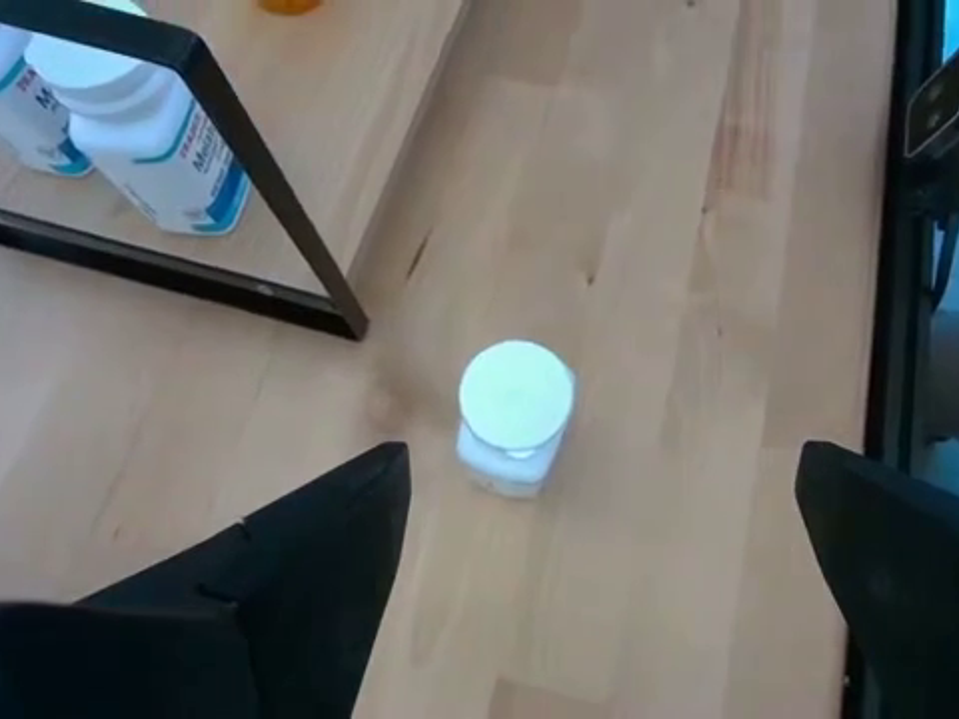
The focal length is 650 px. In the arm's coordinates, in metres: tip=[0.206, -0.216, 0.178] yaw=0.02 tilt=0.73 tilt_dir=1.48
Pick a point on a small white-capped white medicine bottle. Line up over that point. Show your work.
Small white-capped white medicine bottle: pixel (520, 382)
Going straight down, the gripper lands at: (525, 564)
Error right in the picture ≈ -0.008 m
Error up in the picture ≈ 0.055 m
Picture right, in the arm's axes = (cos(yaw), sin(yaw)) = (cos(0.02), sin(0.02)) = (1.000, 0.020)
Picture up, in the arm's axes = (-sin(yaw), cos(yaw)) = (-0.020, 1.000)
Move = error right × picture right + error up × picture up = -0.008 × (1.000, 0.020) + 0.055 × (-0.020, 1.000) = (-0.009, 0.055) m
New position = tip + move = (0.206, -0.216) + (-0.009, 0.055) = (0.197, -0.161) m
Distance to move = √((-0.009)² + 0.055²) = 0.056 m
Already lined up (within 0.02 m)? 0.056 ≥ 0.02, so no
